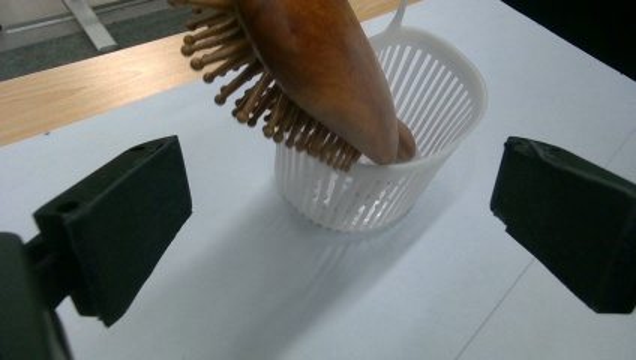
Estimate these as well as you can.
1. What's the spatial distance between point (207, 224) and the wooden hairbrush located at (315, 68)? Report lengths in cm.
around 16.2 cm
2. What distance separates the basket located at (372, 189) from the camera? Report lengths in cm.
around 17.6 cm
3. which one closer to camera, point (207, 224) or point (155, 45)?
point (207, 224)
4. Given point (323, 224) and the wooden hairbrush located at (315, 68), return the one farther from the camera.
point (323, 224)
